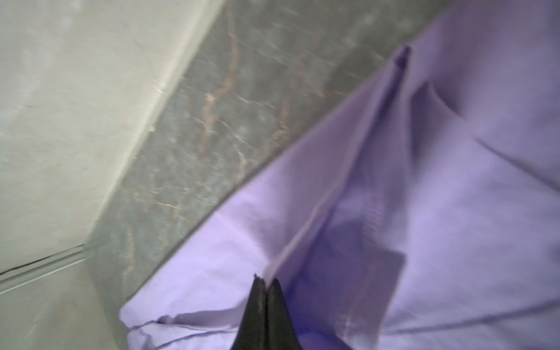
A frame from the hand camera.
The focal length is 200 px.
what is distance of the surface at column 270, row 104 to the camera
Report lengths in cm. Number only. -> 15
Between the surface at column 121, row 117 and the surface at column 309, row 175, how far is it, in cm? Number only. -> 25
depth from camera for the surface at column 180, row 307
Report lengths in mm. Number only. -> 278
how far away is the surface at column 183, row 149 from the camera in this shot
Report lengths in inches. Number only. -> 9
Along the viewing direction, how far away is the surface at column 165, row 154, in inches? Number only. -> 9
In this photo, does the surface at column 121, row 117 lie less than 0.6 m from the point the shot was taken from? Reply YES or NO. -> YES
